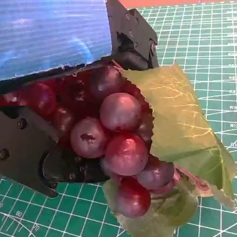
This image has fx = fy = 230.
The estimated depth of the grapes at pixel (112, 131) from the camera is 10.3 centimetres.
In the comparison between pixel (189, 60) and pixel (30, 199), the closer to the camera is pixel (30, 199).
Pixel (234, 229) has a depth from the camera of 11.8 centimetres.
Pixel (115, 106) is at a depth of 9.9 centimetres.
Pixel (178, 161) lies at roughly 8.9 centimetres from the camera.
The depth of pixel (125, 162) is 8.7 centimetres.
